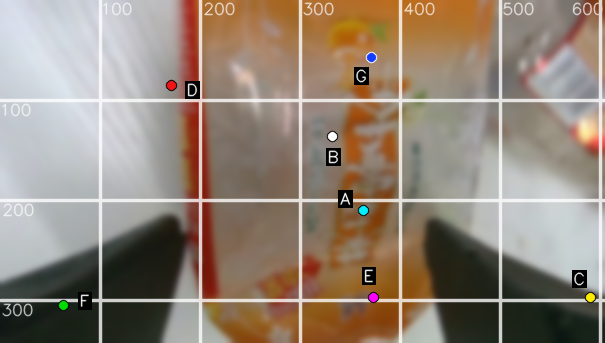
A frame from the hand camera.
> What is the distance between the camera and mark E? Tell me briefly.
It's 145 mm away.
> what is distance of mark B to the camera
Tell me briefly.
Around 125 mm.
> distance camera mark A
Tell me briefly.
The camera is 135 mm from mark A.
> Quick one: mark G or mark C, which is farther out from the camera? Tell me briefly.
My answer is mark G.
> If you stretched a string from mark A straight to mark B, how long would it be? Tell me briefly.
approx 28 mm
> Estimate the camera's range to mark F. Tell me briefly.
Mark F sits about 80 mm away.
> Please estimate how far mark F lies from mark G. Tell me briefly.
The distance is about 100 mm.
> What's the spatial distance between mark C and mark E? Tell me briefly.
Looks like 78 mm.
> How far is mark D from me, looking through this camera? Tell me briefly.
Somewhere near 176 mm.
